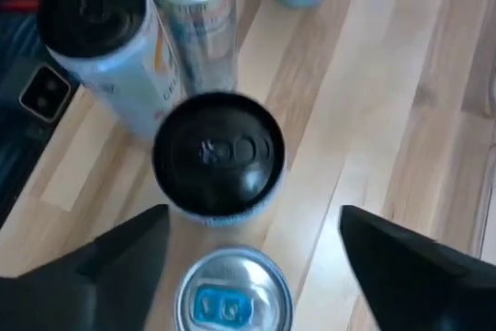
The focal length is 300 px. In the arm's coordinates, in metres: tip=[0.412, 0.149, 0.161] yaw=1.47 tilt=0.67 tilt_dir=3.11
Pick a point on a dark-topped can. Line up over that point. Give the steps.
Dark-topped can: pixel (219, 157)
Where the gripper would land: (255, 220)
Error right in the picture ~ -0.013 m
Error up in the picture ~ 0.024 m
Picture right, in the arm's axes = (cos(yaw), sin(yaw)) = (cos(1.47), sin(1.47)) = (0.101, 0.995)
Picture up, in the arm's axes = (-sin(yaw), cos(yaw)) = (-0.995, 0.101)
Move = error right * picture right + error up * picture up = -0.013 * (0.101, 0.995) + 0.024 * (-0.995, 0.101) = (-0.025, -0.011) m
New position = tip + move = (0.412, 0.149) + (-0.025, -0.011) = (0.387, 0.138) m
Distance to move = sqrt((-0.025)**2 + (-0.011)**2) = 0.027 m
Lined up already (within 0.02 m)? 0.027 >= 0.02, so no
